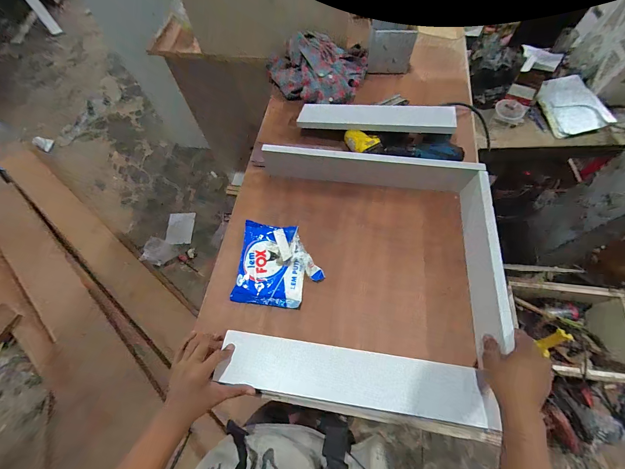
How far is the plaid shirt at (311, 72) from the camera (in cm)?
80.9
